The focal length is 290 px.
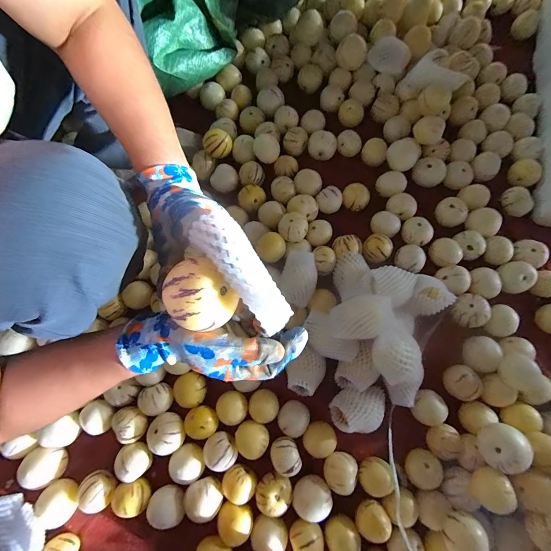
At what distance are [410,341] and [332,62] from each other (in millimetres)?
626

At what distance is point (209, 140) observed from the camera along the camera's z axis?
57.0 cm

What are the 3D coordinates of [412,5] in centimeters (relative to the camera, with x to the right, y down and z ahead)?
(30.1, -59.5, 63.5)

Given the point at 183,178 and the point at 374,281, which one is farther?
the point at 374,281

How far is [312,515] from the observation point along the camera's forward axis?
0.43 m

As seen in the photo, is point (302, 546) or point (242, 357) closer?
point (242, 357)

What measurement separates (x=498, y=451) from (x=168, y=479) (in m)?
0.50

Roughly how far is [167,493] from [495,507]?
0.48 m

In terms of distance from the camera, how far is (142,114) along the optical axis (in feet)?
0.90

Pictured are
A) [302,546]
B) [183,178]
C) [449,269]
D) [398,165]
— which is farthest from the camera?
[398,165]

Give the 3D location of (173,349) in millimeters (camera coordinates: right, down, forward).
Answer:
(-88, 64, 249)

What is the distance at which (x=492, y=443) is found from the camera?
423 mm

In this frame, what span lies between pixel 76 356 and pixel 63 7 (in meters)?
0.29

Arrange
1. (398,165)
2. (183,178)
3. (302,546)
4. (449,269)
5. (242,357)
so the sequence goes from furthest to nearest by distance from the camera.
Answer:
(398,165) → (449,269) → (302,546) → (183,178) → (242,357)

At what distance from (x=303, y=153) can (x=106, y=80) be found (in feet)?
1.40

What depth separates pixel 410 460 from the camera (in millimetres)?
455

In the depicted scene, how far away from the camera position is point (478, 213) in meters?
0.56

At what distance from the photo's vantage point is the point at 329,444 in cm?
46.0

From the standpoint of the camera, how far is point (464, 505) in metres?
0.43

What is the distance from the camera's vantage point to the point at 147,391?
0.48 metres

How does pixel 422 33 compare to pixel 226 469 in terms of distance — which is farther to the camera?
pixel 422 33

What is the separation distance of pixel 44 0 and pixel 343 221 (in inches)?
19.58

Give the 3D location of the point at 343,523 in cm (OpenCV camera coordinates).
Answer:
(10.2, 37.6, 43.7)
